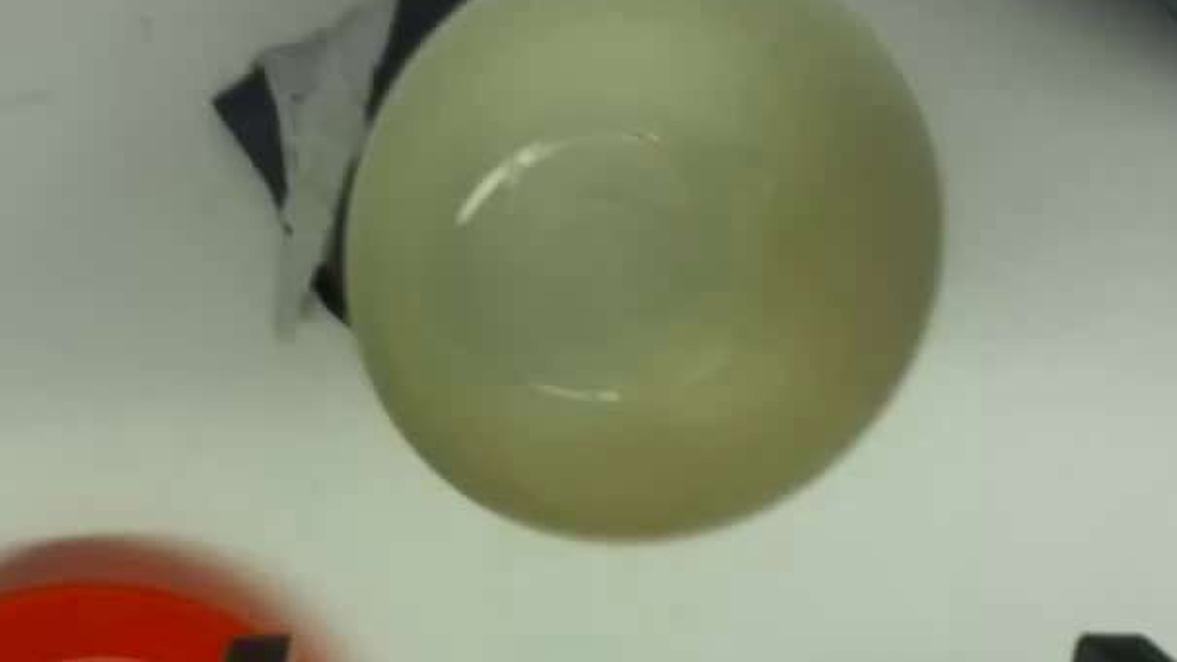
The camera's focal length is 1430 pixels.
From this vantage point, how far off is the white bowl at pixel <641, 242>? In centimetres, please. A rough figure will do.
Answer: The camera is 22 cm from the white bowl at pixel <641, 242>.
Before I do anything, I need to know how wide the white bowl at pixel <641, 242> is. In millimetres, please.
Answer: 86 mm or so.
